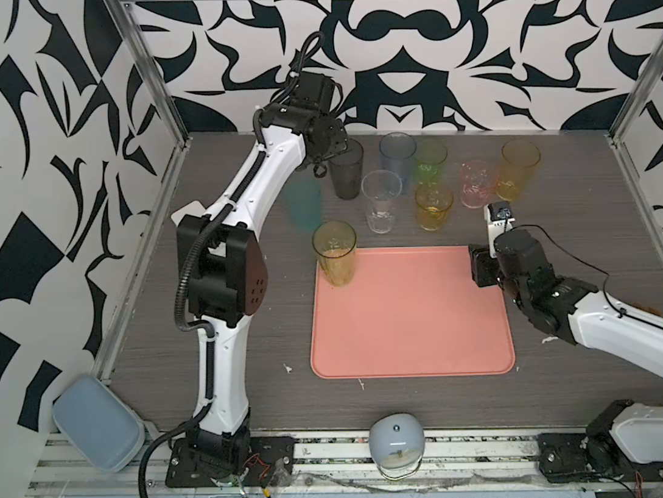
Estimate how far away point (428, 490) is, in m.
0.727
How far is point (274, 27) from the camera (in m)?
1.039
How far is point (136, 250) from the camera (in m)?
1.069
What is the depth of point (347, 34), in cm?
106.6
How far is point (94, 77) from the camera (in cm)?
92.6
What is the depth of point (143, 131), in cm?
110.9
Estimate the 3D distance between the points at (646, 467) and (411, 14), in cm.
94.8
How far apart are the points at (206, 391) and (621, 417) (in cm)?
57.6
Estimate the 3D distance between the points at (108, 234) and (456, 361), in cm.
75.3
